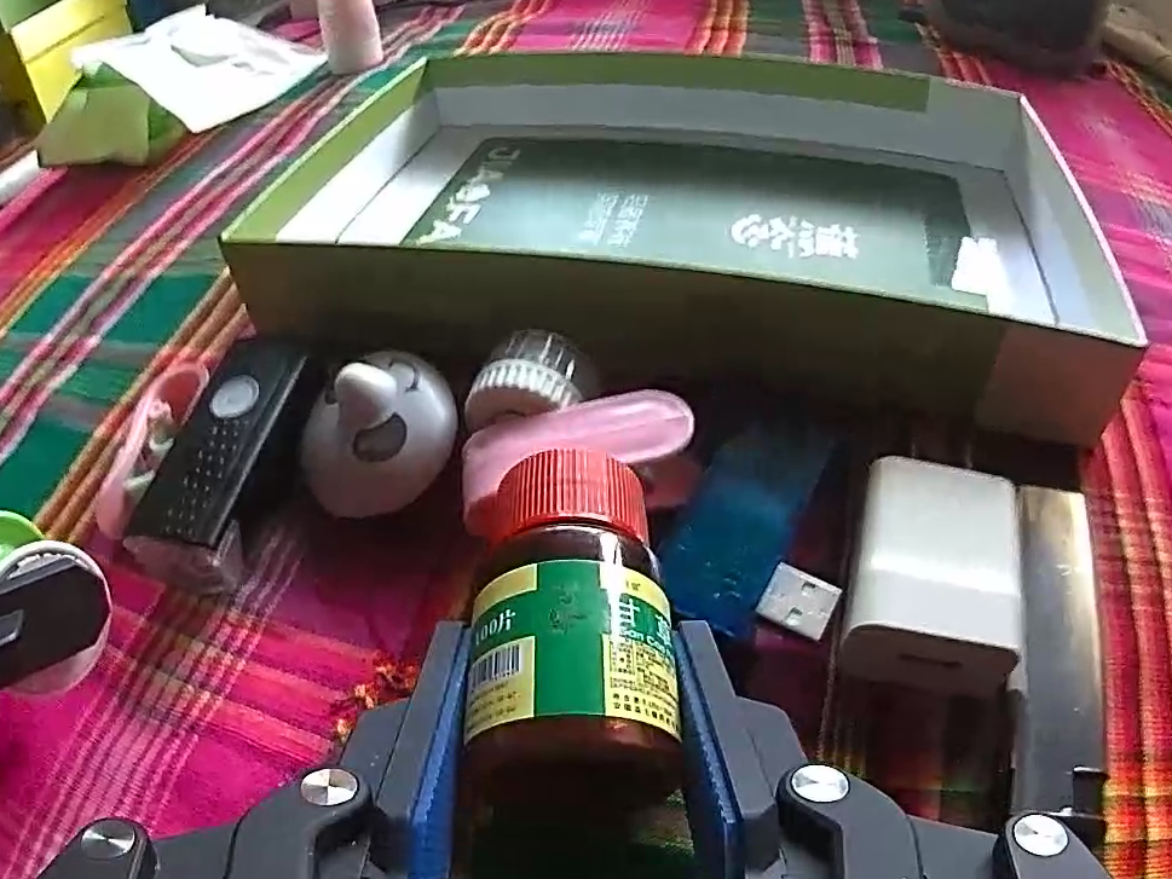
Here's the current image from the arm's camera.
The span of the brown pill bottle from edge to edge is 29 millimetres.
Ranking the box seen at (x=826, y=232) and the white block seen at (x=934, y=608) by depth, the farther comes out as the box.
